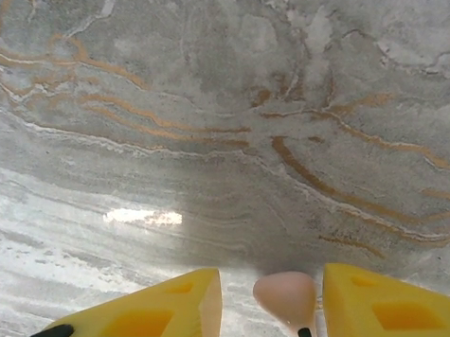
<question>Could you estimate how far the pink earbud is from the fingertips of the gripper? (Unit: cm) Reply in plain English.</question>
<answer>That's about 0.7 centimetres.</answer>
